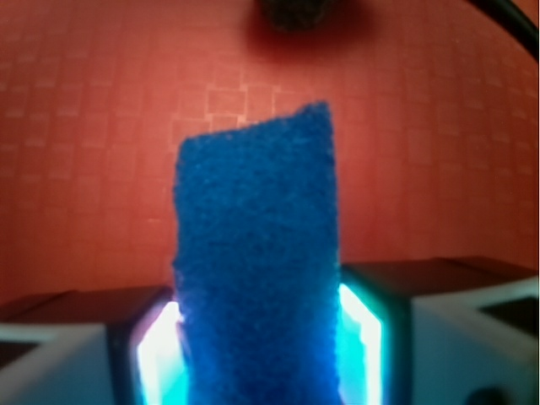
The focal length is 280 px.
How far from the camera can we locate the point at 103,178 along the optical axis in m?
0.080

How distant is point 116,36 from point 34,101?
3.3 centimetres

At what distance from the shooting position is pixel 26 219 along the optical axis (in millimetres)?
78

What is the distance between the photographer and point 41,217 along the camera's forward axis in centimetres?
7.8

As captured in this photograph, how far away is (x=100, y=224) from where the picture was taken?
79mm

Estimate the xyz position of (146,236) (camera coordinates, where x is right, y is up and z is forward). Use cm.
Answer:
(-3.1, -0.9, 7.9)

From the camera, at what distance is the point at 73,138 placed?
0.264 ft

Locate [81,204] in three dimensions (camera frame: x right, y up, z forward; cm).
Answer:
(-5.1, 0.1, 7.9)

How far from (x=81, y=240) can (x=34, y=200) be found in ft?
0.064

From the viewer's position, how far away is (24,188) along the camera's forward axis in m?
0.079

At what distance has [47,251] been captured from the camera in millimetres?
77

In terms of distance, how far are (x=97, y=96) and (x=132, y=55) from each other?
17 millimetres

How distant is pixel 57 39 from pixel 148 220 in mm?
68

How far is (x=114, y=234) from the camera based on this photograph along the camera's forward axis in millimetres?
79

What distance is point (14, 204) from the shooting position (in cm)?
7.8

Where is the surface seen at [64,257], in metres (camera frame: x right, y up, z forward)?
(-0.056, -0.015, 0.077)
